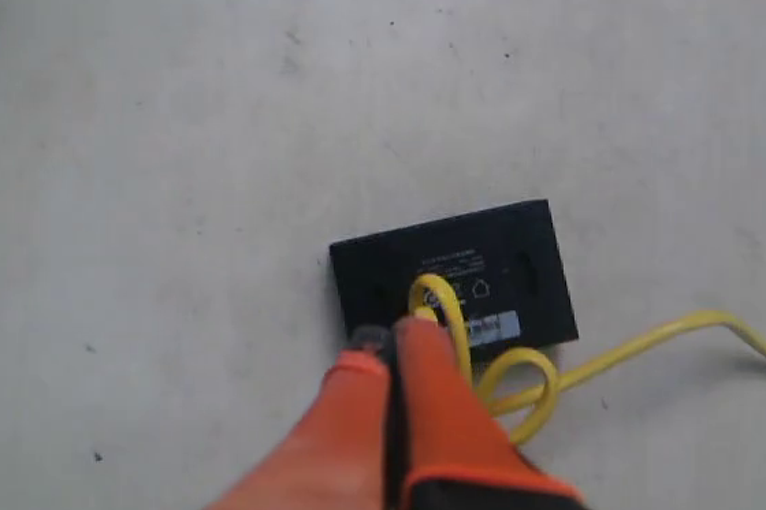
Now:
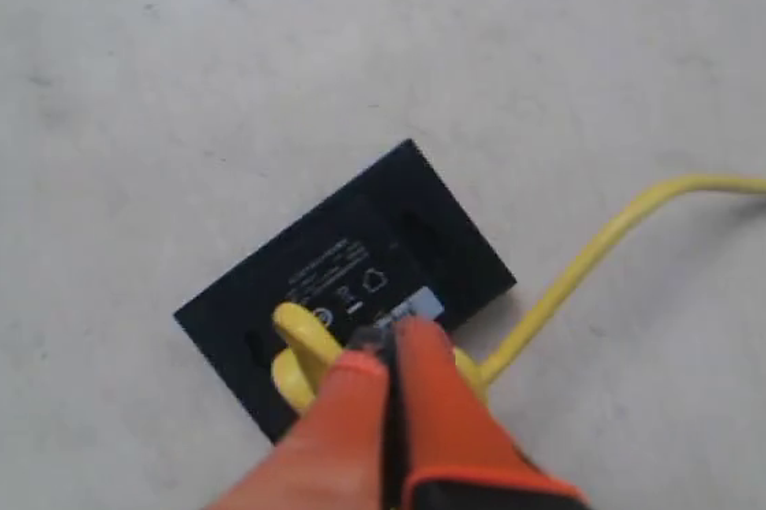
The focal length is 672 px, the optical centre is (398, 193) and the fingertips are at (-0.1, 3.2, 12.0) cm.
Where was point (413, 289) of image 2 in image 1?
[505, 309]
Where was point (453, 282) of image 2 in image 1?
[534, 317]
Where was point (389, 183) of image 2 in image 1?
[518, 225]
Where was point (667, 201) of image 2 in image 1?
[708, 326]
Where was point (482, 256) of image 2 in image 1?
[562, 309]
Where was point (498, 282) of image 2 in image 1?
[565, 333]
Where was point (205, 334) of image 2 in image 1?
[345, 272]
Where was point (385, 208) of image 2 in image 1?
[509, 241]
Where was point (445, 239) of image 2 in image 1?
[542, 284]
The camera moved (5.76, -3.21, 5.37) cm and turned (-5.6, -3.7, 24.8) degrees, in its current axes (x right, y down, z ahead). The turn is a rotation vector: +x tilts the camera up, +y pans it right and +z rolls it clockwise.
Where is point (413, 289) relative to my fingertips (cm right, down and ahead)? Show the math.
Same point in image 1: (505, 309)
Lens distortion: small
Without the rotation = (505, 309) rotated by (5.6, 3.7, -24.8) degrees = (573, 181)
Parallax in x = 573 - 413 = 160 px
Pixels from centre = 573 - 398 = 175 px
Depth = (focal length * move right - pixels from centre * move ahead) / parallax = (672 * 5.76 - 175 * 5.37) / 160 = (3870.72 - 939.75) / 160 = 2930.97 / 160 = 18.3 cm
Right of the camera = (x - centre x) * depth / focal length = (413 - 398) * 18.3 / 672 = 0.4 cm
Down from the camera = (y - centre y) * depth / focal length = (289 - 193) * 18.3 / 672 = 2.6 cm
From the fingertips = (right, down, depth) - fingertips = (0.4, 2.6, 18.3) - (-0.1, 3.2, 12.0) = (0.5, -0.6, 6.3) cm
Would the fingertips close on that exact spot? no
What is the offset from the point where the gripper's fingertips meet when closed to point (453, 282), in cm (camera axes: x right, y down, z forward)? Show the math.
Same point in image 1: (534, 317)
Lens distortion: small
Without the rotation = (534, 317) rotated by (5.6, 3.7, -24.8) degrees = (603, 176)
Parallax in x = 603 - 453 = 150 px
Pixels from centre = 603 - 398 = 205 px
Depth = (focal length * move right - pixels from centre * move ahead) / parallax = (672 * 5.76 - 205 * 5.37) / 150 = (3870.72 - 1100.85) / 150 = 2769.87 / 150 = 18.5 cm
Right of the camera = (x - centre x) * depth / focal length = (453 - 398) * 18.5 / 672 = 1.5 cm
Down from the camera = (y - centre y) * depth / focal length = (282 - 193) * 18.5 / 672 = 2.5 cm
From the fingertips = (right, down, depth) - fingertips = (1.5, 2.5, 18.5) - (-0.1, 3.2, 12.0) = (1.6, -0.7, 6.5) cm
Would the fingertips close on that exact spot? no
